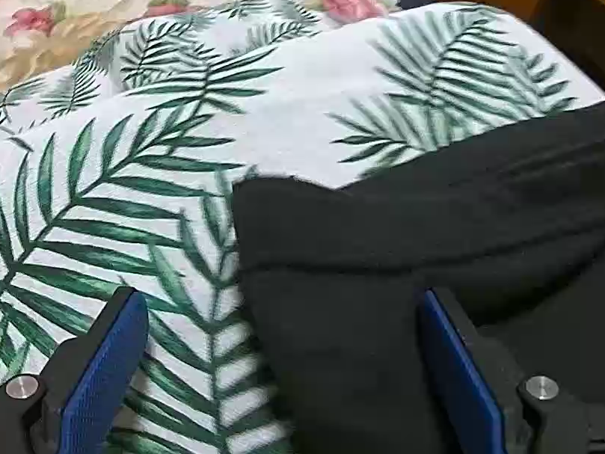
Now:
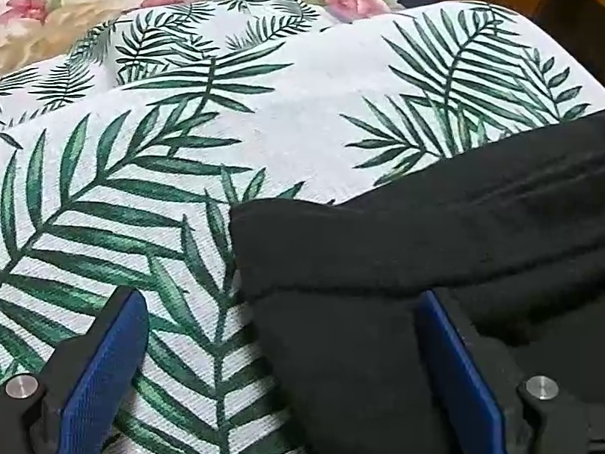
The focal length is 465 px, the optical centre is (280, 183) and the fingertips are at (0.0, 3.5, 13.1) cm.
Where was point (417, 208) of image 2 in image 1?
[407, 193]
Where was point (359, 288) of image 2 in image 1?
[352, 266]
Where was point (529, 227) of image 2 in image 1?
[520, 208]
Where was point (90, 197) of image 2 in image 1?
[96, 194]
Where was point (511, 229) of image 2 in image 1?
[502, 211]
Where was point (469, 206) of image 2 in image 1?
[459, 190]
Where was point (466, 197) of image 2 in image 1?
[453, 183]
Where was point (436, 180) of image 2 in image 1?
[420, 170]
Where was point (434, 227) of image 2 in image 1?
[426, 209]
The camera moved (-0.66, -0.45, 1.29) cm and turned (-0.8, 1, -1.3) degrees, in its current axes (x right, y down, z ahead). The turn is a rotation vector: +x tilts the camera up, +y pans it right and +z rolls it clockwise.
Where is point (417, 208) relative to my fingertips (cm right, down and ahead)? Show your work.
Same point in image 1: (407, 193)
Lens distortion: too large to triangulate
Estimated depth ≈ 14.8 cm
Right of the camera = (x - centre x) × depth / focal length = (417 - 280) × 14.8 / 465 = 4.4 cm
Down from the camera = (y - centre y) × depth / focal length = (208 - 183) × 14.8 / 465 = 0.8 cm
From the fingertips = (right, down, depth) - fingertips = (4.4, 0.8, 14.8) - (0.0, 3.5, 13.1) = (4.4, -2.7, 1.7) cm
Between the fingers? no
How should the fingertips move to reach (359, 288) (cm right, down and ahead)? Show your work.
Same point in image 1: (352, 266)
Lens distortion: too large to triangulate
Estimated depth ≈ 12.3 cm
Right of the camera ≈ 2.2 cm
Down from the camera ≈ 2.9 cm
From the fingertips = (right, down, depth) - fingertips = (2.2, 2.9, 12.3) - (0.0, 3.5, 13.1) = (2.2, -0.6, -0.8) cm
Between the fingers? maybe
